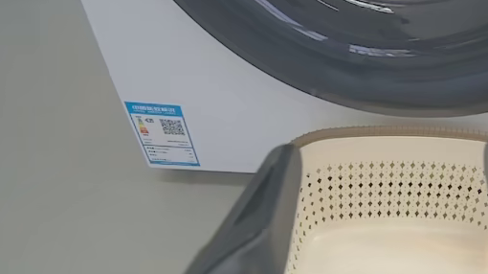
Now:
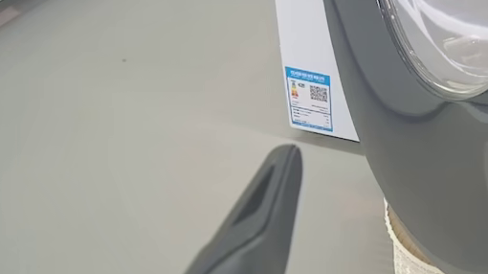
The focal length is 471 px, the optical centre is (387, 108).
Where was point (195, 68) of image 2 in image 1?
[33, 112]
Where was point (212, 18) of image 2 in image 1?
[54, 48]
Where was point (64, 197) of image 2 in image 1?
out of view
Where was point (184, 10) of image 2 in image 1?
[18, 42]
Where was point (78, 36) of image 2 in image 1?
out of view
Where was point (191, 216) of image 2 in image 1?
out of view
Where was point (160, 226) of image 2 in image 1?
out of view
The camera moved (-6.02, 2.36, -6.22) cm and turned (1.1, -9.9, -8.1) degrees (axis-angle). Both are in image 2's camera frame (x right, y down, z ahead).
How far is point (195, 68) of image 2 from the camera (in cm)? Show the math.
Same point in image 1: (33, 112)
Lens distortion: too large to triangulate
Depth by eye ≈ 82.8 cm
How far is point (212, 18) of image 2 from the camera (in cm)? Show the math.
Same point in image 1: (54, 48)
Lens distortion: too large to triangulate
Depth by eye ≈ 96.3 cm
